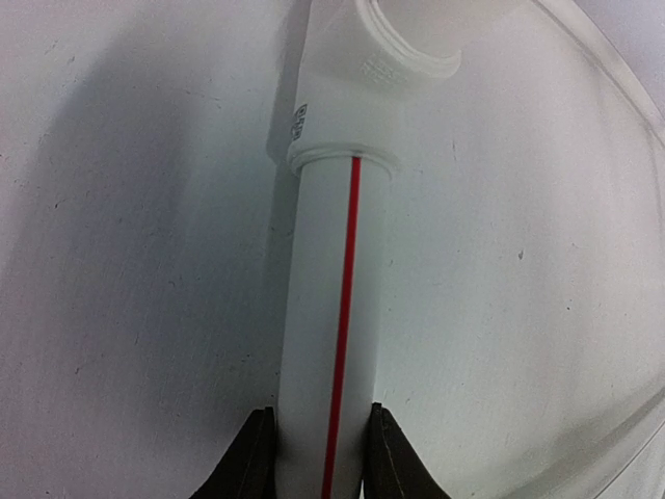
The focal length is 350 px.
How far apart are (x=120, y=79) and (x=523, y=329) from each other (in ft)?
0.64

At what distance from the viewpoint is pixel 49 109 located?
3.17 inches

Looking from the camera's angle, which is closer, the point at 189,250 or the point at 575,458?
the point at 189,250

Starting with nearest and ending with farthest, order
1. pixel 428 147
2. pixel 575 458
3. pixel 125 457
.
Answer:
pixel 125 457, pixel 428 147, pixel 575 458

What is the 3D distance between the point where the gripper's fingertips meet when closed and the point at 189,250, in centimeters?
6.3

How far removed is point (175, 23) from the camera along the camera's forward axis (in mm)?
99

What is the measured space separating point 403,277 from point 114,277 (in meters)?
0.09

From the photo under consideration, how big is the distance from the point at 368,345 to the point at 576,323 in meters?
0.17

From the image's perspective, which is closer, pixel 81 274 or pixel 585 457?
pixel 81 274

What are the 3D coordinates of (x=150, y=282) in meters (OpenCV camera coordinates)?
(-0.048, 0.011, 0.090)

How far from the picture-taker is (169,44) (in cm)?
9.8

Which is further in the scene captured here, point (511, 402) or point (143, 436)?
point (511, 402)

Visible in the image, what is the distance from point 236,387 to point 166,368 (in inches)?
0.83

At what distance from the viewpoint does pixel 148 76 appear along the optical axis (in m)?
0.10

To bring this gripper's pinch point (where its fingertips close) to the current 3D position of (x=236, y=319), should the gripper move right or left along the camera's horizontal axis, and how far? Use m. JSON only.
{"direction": "left", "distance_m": 0.026}

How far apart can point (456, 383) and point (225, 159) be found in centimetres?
12.0

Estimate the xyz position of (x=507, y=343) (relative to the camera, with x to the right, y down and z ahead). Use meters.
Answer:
(0.085, 0.046, 0.144)

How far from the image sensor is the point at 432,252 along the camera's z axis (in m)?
0.13

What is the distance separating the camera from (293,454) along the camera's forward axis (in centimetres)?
6.9

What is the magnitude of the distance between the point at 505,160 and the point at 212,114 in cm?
13.8

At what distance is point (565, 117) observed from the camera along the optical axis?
0.20m

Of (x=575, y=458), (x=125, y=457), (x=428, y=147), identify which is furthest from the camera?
(x=575, y=458)

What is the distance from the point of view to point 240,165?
10.4cm

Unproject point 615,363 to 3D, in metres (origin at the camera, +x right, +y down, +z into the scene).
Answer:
(0.232, 0.095, 0.203)

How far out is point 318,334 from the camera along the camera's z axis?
0.08 metres

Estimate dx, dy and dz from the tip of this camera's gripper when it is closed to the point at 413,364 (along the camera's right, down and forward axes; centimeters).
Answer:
(3.2, -0.8, 2.7)

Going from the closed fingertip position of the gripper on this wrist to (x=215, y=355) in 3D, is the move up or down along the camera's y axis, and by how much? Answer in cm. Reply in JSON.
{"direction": "up", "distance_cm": 2.0}
